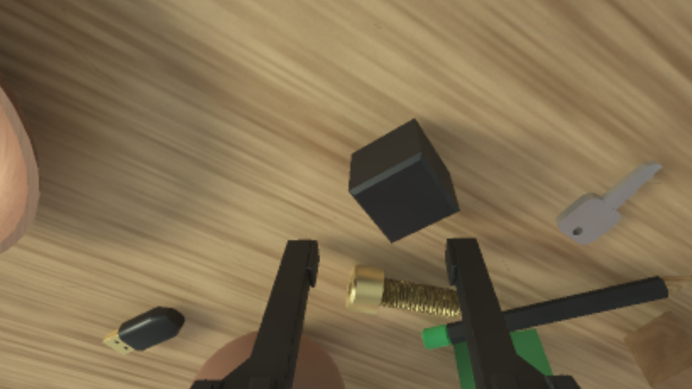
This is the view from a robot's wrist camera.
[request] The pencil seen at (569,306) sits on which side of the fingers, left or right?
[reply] right
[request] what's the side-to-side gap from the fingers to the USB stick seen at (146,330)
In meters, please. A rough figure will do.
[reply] 0.10 m to the left
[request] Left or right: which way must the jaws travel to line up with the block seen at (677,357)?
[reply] right
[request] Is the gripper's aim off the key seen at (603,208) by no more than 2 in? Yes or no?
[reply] no
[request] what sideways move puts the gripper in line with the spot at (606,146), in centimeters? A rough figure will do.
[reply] 8 cm to the right
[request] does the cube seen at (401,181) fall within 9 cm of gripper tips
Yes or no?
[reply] yes
